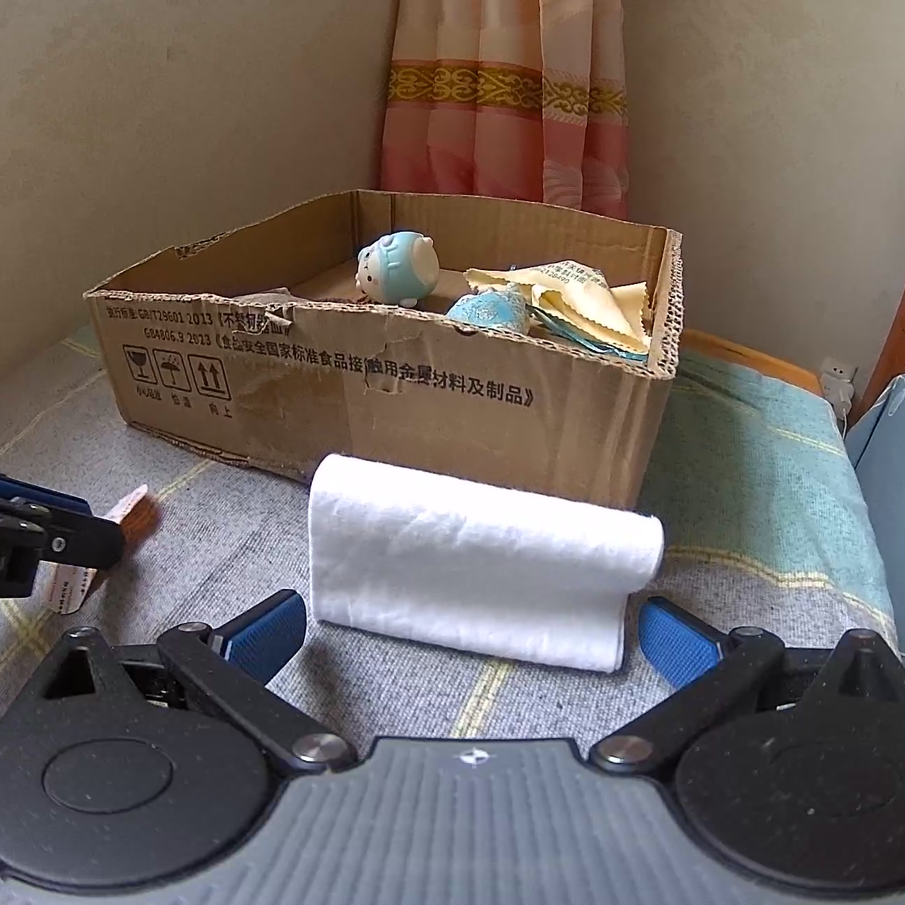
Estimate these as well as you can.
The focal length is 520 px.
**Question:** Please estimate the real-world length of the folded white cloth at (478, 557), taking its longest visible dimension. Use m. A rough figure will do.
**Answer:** 0.09

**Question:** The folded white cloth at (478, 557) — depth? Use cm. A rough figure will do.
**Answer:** 14

